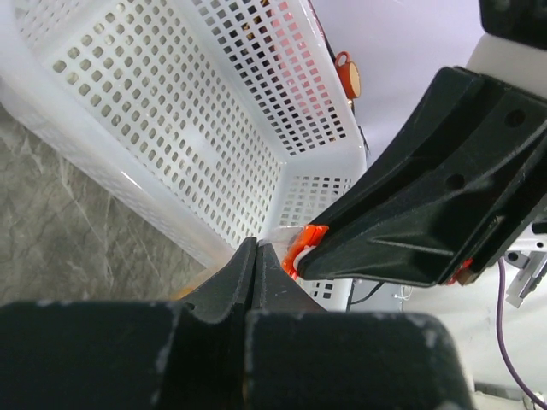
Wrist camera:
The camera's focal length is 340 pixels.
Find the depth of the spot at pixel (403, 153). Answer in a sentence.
I'd say 164 millimetres.
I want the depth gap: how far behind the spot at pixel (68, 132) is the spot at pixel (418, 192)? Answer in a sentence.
It's 27 millimetres deeper.
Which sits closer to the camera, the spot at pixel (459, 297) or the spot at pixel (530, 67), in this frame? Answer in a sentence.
The spot at pixel (530, 67) is in front.
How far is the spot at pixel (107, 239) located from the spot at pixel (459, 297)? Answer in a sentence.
The distance is about 1451 millimetres.
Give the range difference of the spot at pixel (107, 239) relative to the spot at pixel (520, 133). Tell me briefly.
by 110 millimetres
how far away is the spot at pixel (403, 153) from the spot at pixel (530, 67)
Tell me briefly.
Around 65 millimetres, point to point.
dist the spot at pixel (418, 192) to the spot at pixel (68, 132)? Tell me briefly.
Around 146 millimetres, point to point.
